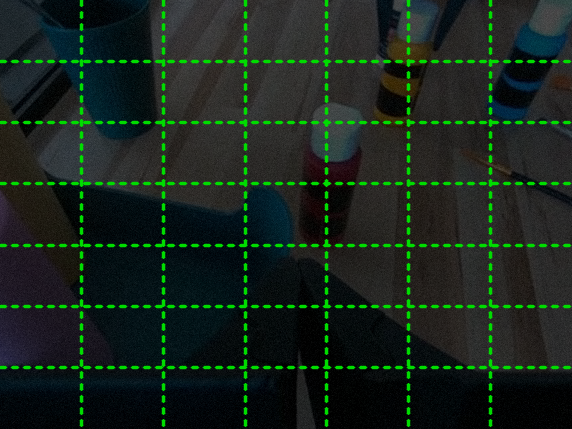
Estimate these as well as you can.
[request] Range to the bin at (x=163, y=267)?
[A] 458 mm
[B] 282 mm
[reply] [B]
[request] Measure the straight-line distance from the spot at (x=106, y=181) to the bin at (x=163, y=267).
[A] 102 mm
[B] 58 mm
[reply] [A]
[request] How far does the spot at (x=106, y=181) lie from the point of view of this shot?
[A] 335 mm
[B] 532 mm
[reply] [A]
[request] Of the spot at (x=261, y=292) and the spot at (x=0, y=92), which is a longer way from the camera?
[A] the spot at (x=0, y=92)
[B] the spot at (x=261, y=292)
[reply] [A]
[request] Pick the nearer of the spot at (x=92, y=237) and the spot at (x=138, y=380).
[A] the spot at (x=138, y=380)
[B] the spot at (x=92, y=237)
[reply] [A]
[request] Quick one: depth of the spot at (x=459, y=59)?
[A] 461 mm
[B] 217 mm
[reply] [A]
